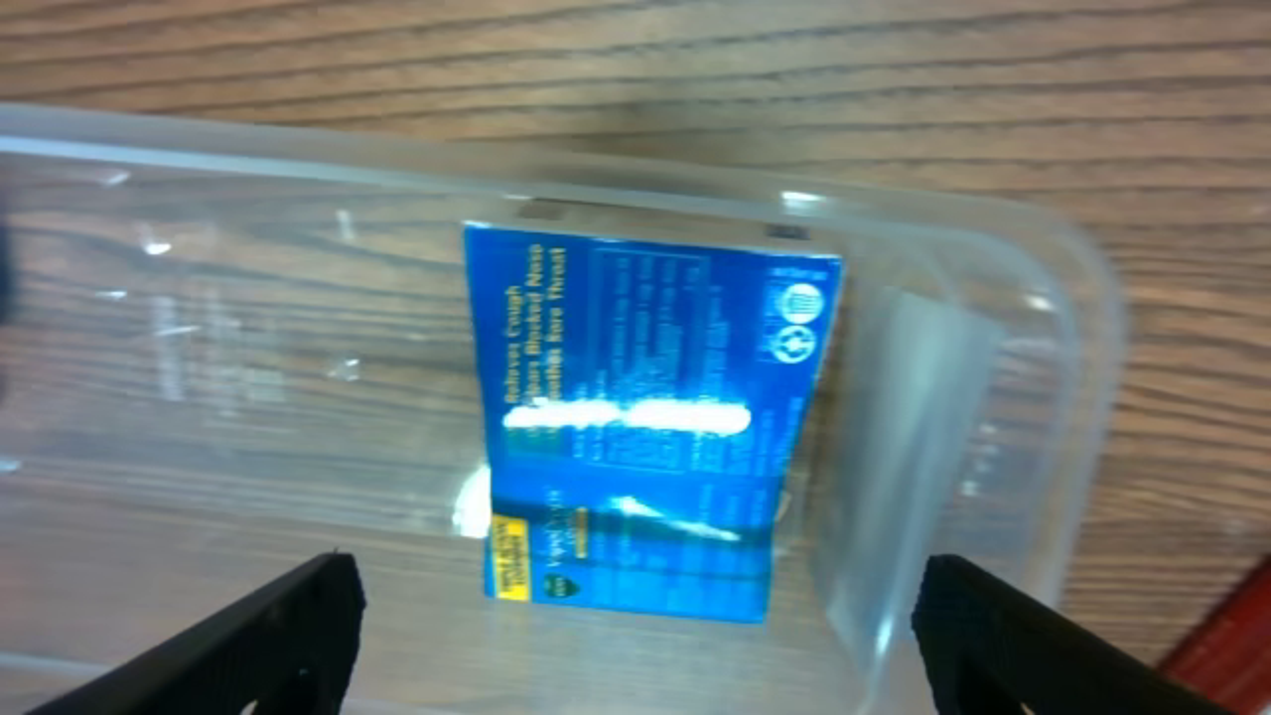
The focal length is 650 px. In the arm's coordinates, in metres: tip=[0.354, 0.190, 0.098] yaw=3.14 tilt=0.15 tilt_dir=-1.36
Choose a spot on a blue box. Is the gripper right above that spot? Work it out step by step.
Blue box: pixel (650, 340)
Spot straight below the gripper: (638, 429)
Error right in the picture ≈ 0.002 m
Error up in the picture ≈ 0.023 m
Picture right, in the arm's axes = (cos(yaw), sin(yaw)) = (cos(3.14), sin(3.14)) = (-1.000, 0.002)
Picture up, in the arm's axes = (-sin(yaw), cos(yaw)) = (-0.002, -1.000)
Move = error right × picture right + error up × picture up = 0.002 × (-1.000, 0.002) + 0.023 × (-0.002, -1.000) = (-0.002, -0.023) m
Target = tip + move = (0.354, 0.190) + (-0.002, -0.023) = (0.352, 0.167) m
Distance to move = √((-0.002)² + (-0.023)²) = 0.023 m
Lined up (within 0.02 m)? 0.023 ≥ 0.02, so no
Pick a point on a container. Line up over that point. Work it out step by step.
Container: pixel (241, 418)
Spot straight below the gripper: (638, 429)
Error right in the picture ≈ -0.132 m
Error up in the picture ≈ -0.018 m
Picture right, in the arm's axes = (cos(yaw), sin(yaw)) = (cos(3.14), sin(3.14)) = (-1.000, 0.002)
Picture up, in the arm's axes = (-sin(yaw), cos(yaw)) = (-0.002, -1.000)
Move = error right × picture right + error up × picture up = -0.132 × (-1.000, 0.002) + (-0.018) × (-0.002, -1.000) = (0.132, 0.018) m
Target = tip + move = (0.354, 0.190) + (0.132, 0.018) = (0.486, 0.208) m
Distance to move = √(0.132² + 0.018²) = 0.133 m
Lined up before moving (within 0.02 m)? 0.133 ≥ 0.02, so no
